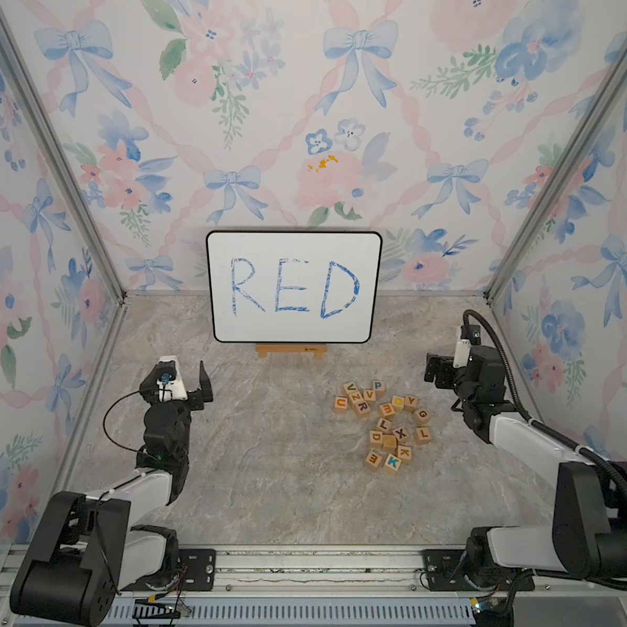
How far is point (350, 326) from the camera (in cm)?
102.3
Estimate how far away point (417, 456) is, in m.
0.910
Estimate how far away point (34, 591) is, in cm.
41.5
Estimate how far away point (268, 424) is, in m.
0.957
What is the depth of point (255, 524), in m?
0.817
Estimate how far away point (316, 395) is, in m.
1.013
